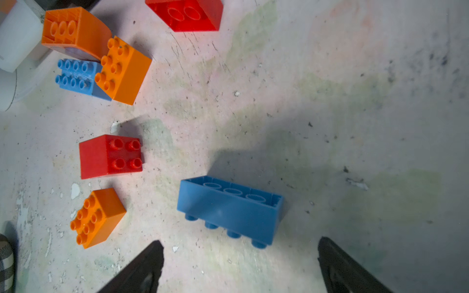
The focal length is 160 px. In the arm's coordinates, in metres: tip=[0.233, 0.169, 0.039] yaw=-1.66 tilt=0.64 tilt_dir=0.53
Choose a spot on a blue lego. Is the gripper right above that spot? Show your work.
Blue lego: pixel (228, 210)
Where the gripper would land: (239, 244)
Offset right in the picture ~ -0.005 m
Offset up in the picture ~ 0.019 m
Picture right, in the arm's axes = (cos(yaw), sin(yaw)) = (cos(-1.66), sin(-1.66)) = (-0.089, -0.996)
Picture up, in the arm's axes = (-sin(yaw), cos(yaw)) = (0.996, -0.089)
Move = offset right * picture right + offset up * picture up = -0.005 * (-0.089, -0.996) + 0.019 * (0.996, -0.089) = (0.019, 0.003) m
Goal = tip + move = (0.233, 0.169) + (0.019, 0.003) = (0.252, 0.172) m
Length of the move = sqrt(0.019**2 + 0.003**2) = 0.019 m
Lined up (within 0.02 m)? 0.019 < 0.02, so yes
